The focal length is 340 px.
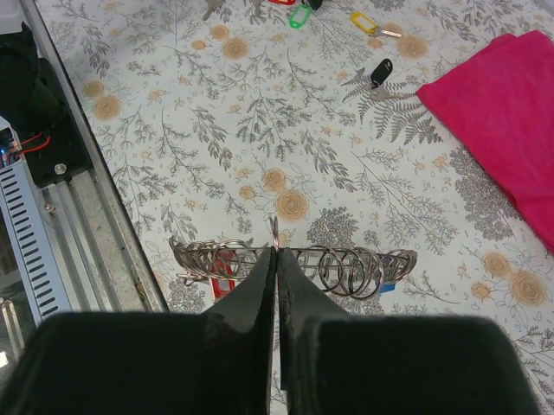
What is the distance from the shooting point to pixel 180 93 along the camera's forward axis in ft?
1.551

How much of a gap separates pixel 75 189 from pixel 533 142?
1.926 ft

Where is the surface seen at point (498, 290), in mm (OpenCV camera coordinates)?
(250, 90, 384)

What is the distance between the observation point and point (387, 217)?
0.413 m

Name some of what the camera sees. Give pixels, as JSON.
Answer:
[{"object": "keyring", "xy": [381, 259]}]

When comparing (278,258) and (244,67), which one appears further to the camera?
(244,67)

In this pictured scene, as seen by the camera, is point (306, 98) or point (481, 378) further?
point (306, 98)

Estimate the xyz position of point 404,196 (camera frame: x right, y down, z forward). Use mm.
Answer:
(155, -18, 422)

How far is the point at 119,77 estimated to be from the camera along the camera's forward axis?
0.482 m

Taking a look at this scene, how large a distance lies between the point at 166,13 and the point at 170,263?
0.396m

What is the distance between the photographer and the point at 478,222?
411 mm

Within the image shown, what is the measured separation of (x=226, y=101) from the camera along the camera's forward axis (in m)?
0.469

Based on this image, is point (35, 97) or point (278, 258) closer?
point (278, 258)

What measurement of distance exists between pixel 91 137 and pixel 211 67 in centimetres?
19.3

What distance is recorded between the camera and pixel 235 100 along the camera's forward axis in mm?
469

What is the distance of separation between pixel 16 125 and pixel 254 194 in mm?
306

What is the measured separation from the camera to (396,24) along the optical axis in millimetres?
518

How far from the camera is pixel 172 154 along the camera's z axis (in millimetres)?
441
